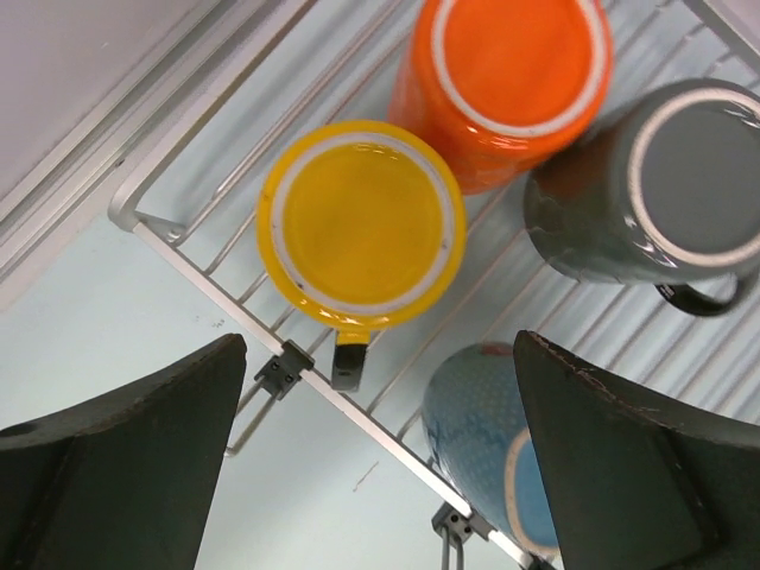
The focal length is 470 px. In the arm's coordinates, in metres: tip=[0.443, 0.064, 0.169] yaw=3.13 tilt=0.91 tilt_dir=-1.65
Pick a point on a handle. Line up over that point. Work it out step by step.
Handle: pixel (352, 344)
Spot straight below the gripper: (373, 336)
Offset right in the image ≈ -0.008 m
Offset up in the image ≈ -0.004 m
Image right, in the arm's axes = (cos(yaw), sin(yaw)) = (cos(3.13), sin(3.13)) = (-1.000, 0.012)
Image up, in the arm's axes = (-sin(yaw), cos(yaw)) = (-0.012, -1.000)
Move = offset right × image right + offset up × image up = -0.008 × (-1.000, 0.012) + (-0.004) × (-0.012, -1.000) = (0.008, 0.004) m
Goal = tip + move = (0.443, 0.064) + (0.008, 0.004) = (0.451, 0.068) m
Distance to move = √(0.008² + 0.004²) = 0.009 m
Lined up to begin with (within 0.02 m)? 0.009 < 0.02, so yes
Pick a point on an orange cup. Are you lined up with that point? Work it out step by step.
Orange cup: pixel (502, 80)
Spot straight below the gripper: (373, 336)
Offset right in the image ≈ 0.051 m
Offset up in the image ≈ 0.099 m
Image right, in the arm's axes = (cos(yaw), sin(yaw)) = (cos(3.13), sin(3.13)) = (-1.000, 0.012)
Image up, in the arm's axes = (-sin(yaw), cos(yaw)) = (-0.012, -1.000)
Move = offset right × image right + offset up × image up = 0.051 × (-1.000, 0.012) + 0.099 × (-0.012, -1.000) = (-0.052, -0.098) m
Goal = tip + move = (0.443, 0.064) + (-0.052, -0.098) = (0.391, -0.034) m
Distance to move = √((-0.052)² + (-0.098)²) = 0.111 m
Lined up (within 0.02 m)? 0.111 ≥ 0.02, so no
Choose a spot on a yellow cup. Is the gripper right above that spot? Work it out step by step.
Yellow cup: pixel (360, 216)
Spot straight below the gripper: (373, 336)
Offset right in the image ≈ -0.005 m
Offset up in the image ≈ 0.046 m
Image right, in the arm's axes = (cos(yaw), sin(yaw)) = (cos(3.13), sin(3.13)) = (-1.000, 0.012)
Image up, in the arm's axes = (-sin(yaw), cos(yaw)) = (-0.012, -1.000)
Move = offset right × image right + offset up × image up = -0.005 × (-1.000, 0.012) + 0.046 × (-0.012, -1.000) = (0.004, -0.046) m
Goal = tip + move = (0.443, 0.064) + (0.004, -0.046) = (0.447, 0.018) m
Distance to move = √(0.004² + (-0.046)²) = 0.046 m
Lined up (within 0.02 m)? 0.046 ≥ 0.02, so no
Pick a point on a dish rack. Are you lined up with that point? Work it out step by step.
Dish rack: pixel (185, 201)
Spot straight below the gripper: (373, 336)
Offset right in the image ≈ -0.112 m
Offset up in the image ≈ 0.079 m
Image right, in the arm's axes = (cos(yaw), sin(yaw)) = (cos(3.13), sin(3.13)) = (-1.000, 0.012)
Image up, in the arm's axes = (-sin(yaw), cos(yaw)) = (-0.012, -1.000)
Move = offset right × image right + offset up × image up = -0.112 × (-1.000, 0.012) + 0.079 × (-0.012, -1.000) = (0.111, -0.080) m
Goal = tip + move = (0.443, 0.064) + (0.111, -0.080) = (0.554, -0.016) m
Distance to move = √(0.111² + (-0.080)²) = 0.137 m
Lined up (within 0.02 m)? 0.137 ≥ 0.02, so no
